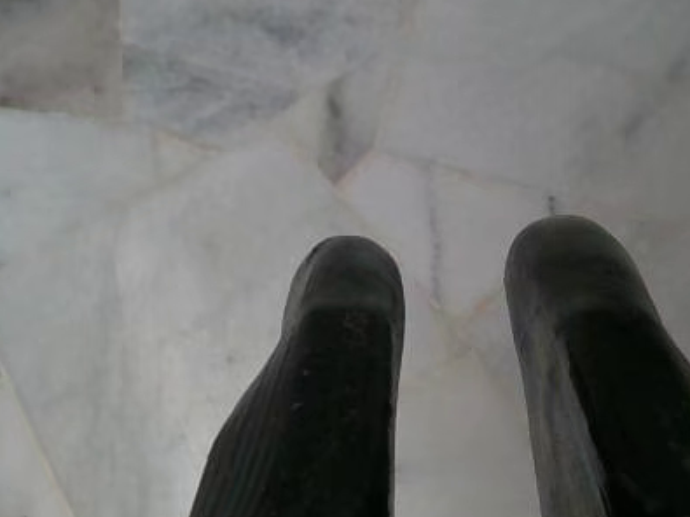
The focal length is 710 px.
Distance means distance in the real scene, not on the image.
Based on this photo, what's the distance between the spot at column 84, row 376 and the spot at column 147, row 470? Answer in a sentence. Measured in 3D, the distance from the spot at column 84, row 376 to the spot at column 147, row 470 is 11.4 cm.
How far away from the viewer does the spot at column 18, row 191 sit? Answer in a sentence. Looking through the camera, the spot at column 18, row 191 is about 78.9 cm away.
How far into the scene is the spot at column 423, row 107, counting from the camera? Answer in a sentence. The spot at column 423, row 107 appears at a camera distance of 75.3 cm.
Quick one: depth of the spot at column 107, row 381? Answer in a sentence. The scene depth at the spot at column 107, row 381 is 72.5 cm.
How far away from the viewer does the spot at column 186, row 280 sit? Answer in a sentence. The camera sees the spot at column 186, row 280 at a depth of 73.9 cm.
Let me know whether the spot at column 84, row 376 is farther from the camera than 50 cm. Yes
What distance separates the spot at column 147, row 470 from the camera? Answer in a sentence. Judging by eye, the spot at column 147, row 470 is 69.9 cm from the camera.
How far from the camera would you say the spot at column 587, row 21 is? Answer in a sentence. The spot at column 587, row 21 is at a depth of 77.2 cm.
